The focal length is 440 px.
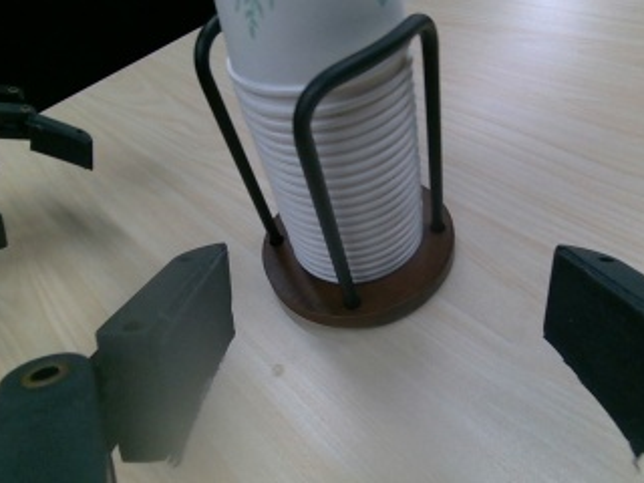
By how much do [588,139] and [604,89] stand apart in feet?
0.199

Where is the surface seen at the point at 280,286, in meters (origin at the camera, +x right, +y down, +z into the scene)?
(-0.021, 0.024, 0.230)

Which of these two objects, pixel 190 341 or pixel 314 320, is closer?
pixel 190 341

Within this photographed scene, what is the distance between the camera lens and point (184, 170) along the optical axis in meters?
0.339

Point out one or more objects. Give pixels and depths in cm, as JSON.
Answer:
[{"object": "cups", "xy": [347, 192], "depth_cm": 17.8}]

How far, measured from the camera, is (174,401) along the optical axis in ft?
0.236

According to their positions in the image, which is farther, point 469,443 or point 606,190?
point 606,190

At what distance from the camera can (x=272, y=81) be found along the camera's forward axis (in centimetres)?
14.9

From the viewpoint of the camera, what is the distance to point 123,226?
0.310 meters

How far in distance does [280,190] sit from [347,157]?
39 millimetres

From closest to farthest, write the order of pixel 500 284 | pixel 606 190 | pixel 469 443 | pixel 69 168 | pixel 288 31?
pixel 288 31 < pixel 469 443 < pixel 500 284 < pixel 606 190 < pixel 69 168

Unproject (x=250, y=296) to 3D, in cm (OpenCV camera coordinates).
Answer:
(-3.9, 3.1, 24.5)

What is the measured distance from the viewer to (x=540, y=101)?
0.304m

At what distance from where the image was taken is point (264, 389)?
0.680ft

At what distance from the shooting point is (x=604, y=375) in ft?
0.253

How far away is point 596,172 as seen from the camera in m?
0.251

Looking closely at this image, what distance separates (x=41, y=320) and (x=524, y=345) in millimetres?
268
